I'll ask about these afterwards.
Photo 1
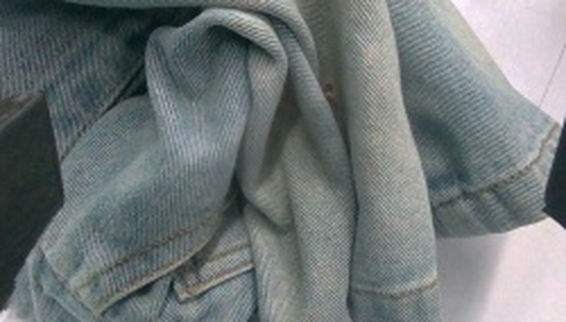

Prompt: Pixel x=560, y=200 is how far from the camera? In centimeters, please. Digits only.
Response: 8.7

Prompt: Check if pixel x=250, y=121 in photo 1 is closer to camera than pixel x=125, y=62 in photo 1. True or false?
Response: true

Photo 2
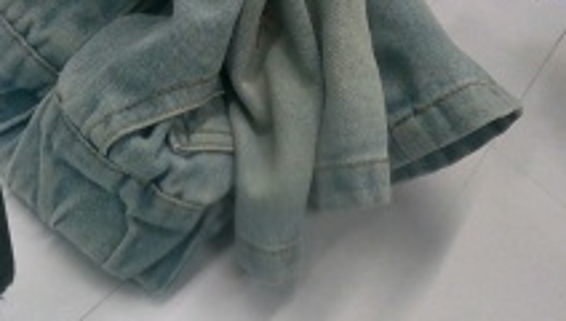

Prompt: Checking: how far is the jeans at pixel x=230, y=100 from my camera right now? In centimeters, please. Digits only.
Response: 23.1

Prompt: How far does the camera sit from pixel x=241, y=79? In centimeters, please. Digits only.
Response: 22.1

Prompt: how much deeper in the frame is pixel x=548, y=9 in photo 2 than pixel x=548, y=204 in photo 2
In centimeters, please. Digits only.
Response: 16.3

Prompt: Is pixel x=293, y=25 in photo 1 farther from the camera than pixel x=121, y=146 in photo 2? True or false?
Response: false

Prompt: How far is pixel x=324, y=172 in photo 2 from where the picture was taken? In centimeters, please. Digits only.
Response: 21.5

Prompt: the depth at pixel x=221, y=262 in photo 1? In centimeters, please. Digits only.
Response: 15.4

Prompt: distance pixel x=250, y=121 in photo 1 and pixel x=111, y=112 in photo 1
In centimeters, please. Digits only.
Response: 5.6

